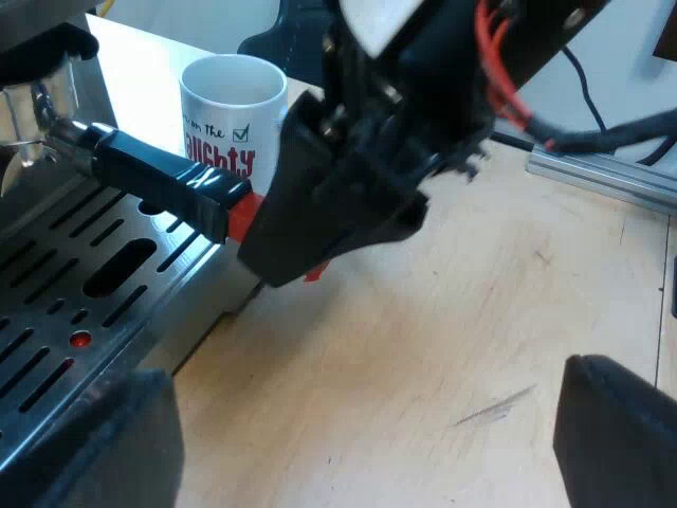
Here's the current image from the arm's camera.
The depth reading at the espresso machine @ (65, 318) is 35.0 centimeters.
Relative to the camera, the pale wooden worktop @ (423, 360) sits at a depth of 43.0 centimeters.
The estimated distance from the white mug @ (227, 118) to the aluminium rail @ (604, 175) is 34.2 centimeters.
